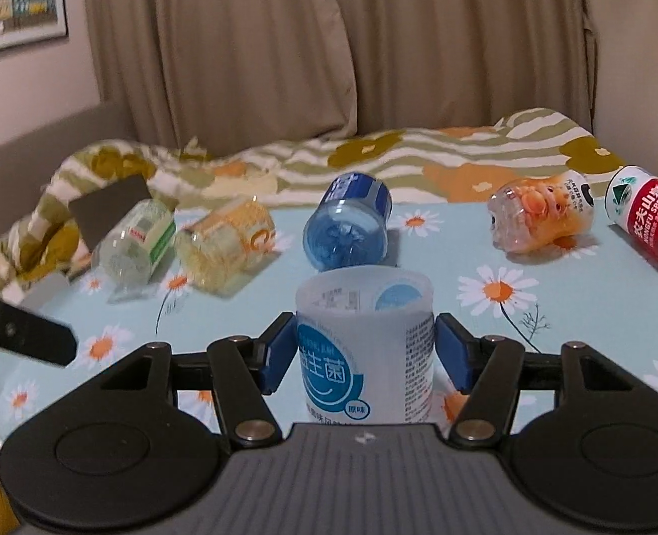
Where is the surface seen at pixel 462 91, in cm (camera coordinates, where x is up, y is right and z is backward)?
(69.2, 52.0, -129.6)

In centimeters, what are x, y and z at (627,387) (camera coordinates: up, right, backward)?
(-2.8, 6.4, -5.9)

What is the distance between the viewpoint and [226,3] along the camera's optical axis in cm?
123.6

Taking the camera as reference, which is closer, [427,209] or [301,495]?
[301,495]

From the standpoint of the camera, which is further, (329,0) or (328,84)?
(328,84)

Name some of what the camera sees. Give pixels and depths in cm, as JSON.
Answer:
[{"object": "white cup", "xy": [366, 340], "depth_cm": 11.8}]

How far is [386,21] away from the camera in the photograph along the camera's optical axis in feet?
3.918

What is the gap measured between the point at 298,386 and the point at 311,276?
0.118 m

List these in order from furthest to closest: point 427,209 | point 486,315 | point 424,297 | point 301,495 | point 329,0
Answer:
point 329,0 > point 427,209 > point 486,315 > point 424,297 > point 301,495

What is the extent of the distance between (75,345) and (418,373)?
0.142m

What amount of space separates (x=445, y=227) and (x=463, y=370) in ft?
0.840

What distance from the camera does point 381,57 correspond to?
4.217 feet

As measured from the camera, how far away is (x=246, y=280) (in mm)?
326

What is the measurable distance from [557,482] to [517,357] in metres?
0.044

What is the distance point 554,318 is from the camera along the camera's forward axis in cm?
21.3

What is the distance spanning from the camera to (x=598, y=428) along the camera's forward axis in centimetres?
4.8

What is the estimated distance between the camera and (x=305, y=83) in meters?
1.331

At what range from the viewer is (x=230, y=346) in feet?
0.327
